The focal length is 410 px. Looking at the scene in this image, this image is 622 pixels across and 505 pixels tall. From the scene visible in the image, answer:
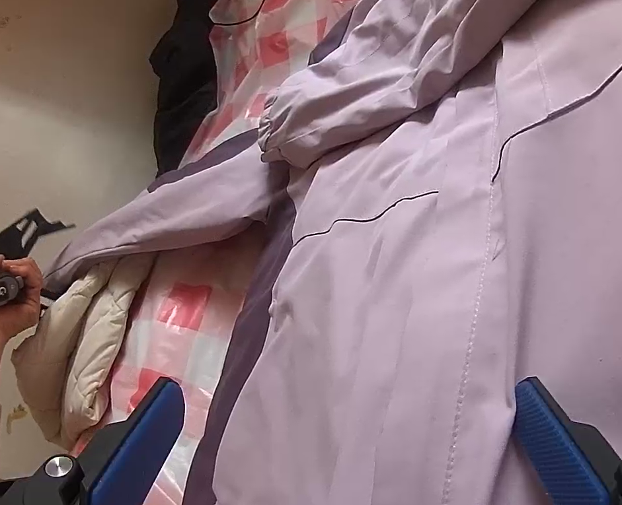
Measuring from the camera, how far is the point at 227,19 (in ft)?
2.26

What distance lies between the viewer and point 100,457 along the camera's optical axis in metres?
0.07

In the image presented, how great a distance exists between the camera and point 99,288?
18.90 inches

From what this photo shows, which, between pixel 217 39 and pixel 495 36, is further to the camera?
pixel 217 39

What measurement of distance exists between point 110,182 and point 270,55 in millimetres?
451

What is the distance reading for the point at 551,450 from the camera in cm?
7.6

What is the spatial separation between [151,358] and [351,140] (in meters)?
0.32

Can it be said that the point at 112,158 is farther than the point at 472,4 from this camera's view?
Yes

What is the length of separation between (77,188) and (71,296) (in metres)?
0.43

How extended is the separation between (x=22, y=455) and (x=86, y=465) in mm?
769

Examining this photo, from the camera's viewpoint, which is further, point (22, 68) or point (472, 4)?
point (22, 68)

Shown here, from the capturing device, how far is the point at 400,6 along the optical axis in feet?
0.99

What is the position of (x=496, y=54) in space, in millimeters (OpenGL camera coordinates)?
(102, 114, -195)

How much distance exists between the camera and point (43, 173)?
742 millimetres

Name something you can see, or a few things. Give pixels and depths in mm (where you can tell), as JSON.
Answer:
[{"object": "red-and-white check plastic cover", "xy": [281, 36], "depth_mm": 615}, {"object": "large lilac jacket", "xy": [579, 261]}]

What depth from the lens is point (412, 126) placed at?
25.3cm

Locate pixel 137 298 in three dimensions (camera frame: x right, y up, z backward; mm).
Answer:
(-224, -56, -490)

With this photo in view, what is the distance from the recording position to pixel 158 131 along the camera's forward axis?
0.77m
